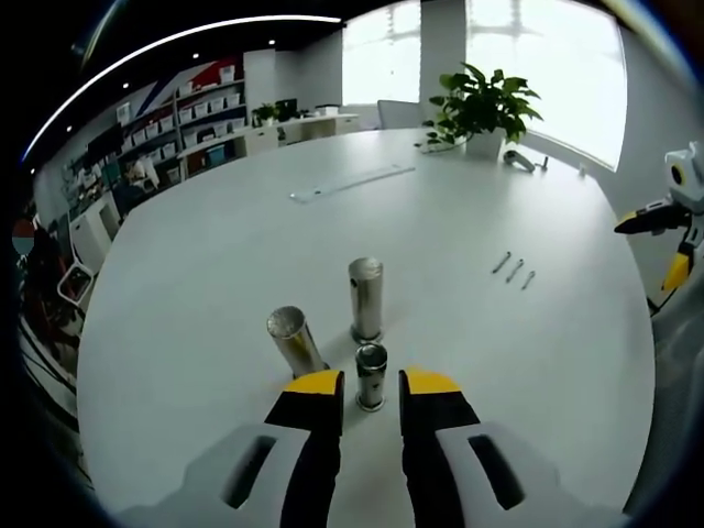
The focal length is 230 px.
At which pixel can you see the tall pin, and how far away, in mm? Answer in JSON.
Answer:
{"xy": [365, 297], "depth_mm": 137}

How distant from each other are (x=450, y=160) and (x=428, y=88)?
2442mm

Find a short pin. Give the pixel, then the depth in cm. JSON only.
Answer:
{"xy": [372, 376], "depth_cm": 9.6}

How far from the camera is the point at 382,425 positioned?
120 mm

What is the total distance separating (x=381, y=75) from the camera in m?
2.56

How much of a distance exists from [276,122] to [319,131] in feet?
2.13

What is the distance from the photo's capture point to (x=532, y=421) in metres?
0.11

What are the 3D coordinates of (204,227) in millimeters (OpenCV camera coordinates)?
(-271, -70, 313)

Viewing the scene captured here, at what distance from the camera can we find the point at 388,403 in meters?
0.13

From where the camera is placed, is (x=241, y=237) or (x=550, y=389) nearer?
(x=550, y=389)

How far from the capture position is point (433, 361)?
0.506 feet

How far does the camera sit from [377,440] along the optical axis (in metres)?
0.11

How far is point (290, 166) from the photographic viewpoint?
53.8 cm

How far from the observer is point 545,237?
28.9 cm

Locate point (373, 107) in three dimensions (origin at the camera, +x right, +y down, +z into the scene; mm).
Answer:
(89, -2505, 2984)

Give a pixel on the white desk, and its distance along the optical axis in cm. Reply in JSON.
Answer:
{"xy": [219, 252], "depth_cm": 25.7}

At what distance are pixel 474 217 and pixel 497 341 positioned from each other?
8.56 inches

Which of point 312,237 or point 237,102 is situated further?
point 237,102

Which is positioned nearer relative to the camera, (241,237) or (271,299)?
(271,299)

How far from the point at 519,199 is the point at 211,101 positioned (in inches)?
202.39
